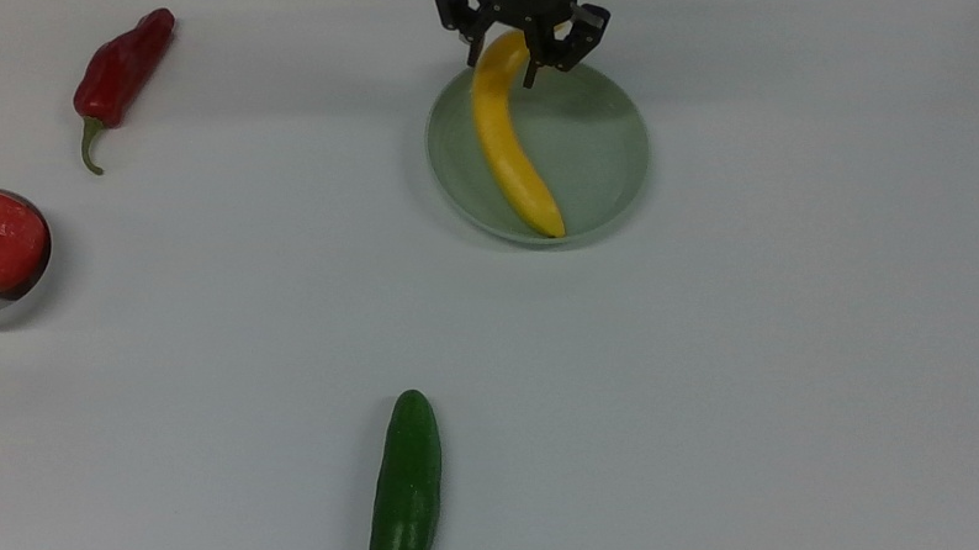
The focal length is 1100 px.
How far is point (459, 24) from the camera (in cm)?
88.9
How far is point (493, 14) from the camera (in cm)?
83.9
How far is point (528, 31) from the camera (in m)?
0.846
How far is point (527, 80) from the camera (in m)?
0.915
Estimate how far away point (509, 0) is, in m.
0.790
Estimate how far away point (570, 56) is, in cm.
86.1
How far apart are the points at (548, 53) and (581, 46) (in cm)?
3.9
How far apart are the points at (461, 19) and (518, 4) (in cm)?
10.0
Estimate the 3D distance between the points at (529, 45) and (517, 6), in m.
0.072
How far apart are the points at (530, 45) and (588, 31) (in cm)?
5.0
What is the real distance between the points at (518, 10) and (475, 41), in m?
0.103
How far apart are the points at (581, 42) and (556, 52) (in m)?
0.038
